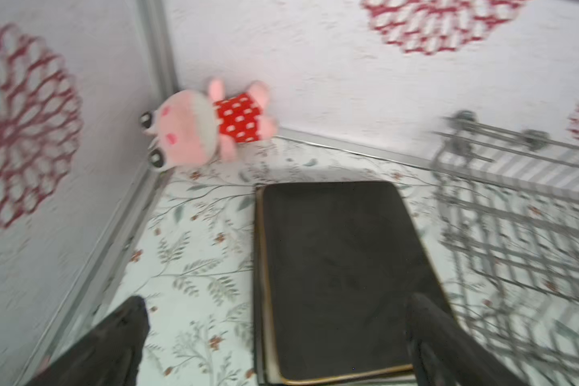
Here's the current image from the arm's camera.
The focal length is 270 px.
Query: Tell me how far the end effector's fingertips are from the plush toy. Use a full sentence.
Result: The separation between the fingertips and the plush toy measures 13.1 inches.
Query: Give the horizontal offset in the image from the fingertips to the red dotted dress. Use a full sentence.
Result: To line the gripper up with the red dotted dress, it needs to move 2.3 inches to the left.
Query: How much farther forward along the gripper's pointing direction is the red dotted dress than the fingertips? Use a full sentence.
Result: The gripper's remaining advance to be level with the red dotted dress is 14.0 inches.
